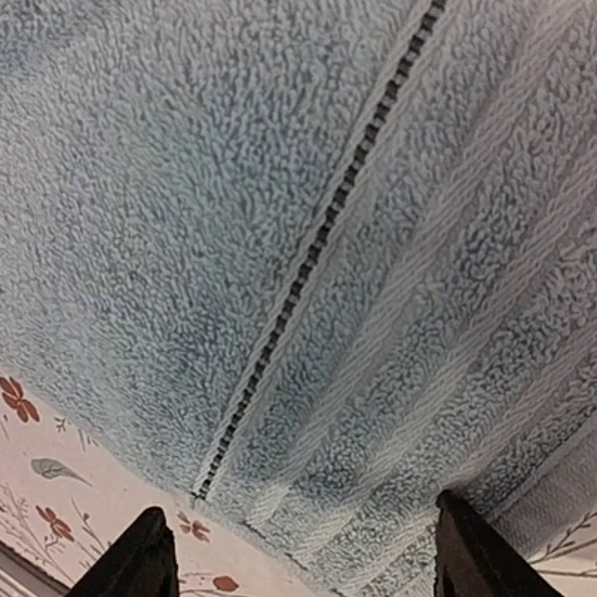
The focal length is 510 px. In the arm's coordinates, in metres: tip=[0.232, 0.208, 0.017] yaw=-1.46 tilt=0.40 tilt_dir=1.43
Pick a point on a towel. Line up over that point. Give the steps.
Towel: at (334, 208)
Where the gripper would land: (325, 493)
Offset right in the picture ≈ 0.003 m
Offset up in the picture ≈ 0.063 m
Picture right, in the arm's axes = (cos(yaw), sin(yaw)) = (cos(-1.46), sin(-1.46)) = (0.111, -0.994)
Picture up, in the arm's axes = (-sin(yaw), cos(yaw)) = (0.994, 0.111)
Move = offset right × picture right + offset up × picture up = 0.003 × (0.111, -0.994) + 0.063 × (0.994, 0.111) = (0.063, 0.004) m
New position = tip + move = (0.232, 0.208) + (0.063, 0.004) = (0.295, 0.212) m
Length of the move = √(0.063² + 0.004²) = 0.063 m
Lined up before the move (within 0.02 m)? 0.063 ≥ 0.02, so no
